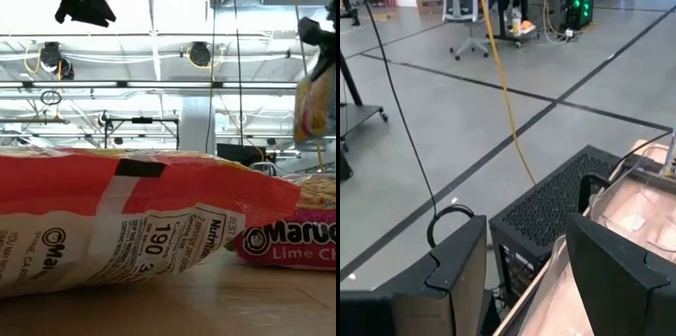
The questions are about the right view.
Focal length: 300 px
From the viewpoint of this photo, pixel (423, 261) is 0.07 metres away.
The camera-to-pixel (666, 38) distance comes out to 3.99 metres.
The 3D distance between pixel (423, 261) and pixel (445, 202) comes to 1.92 metres.
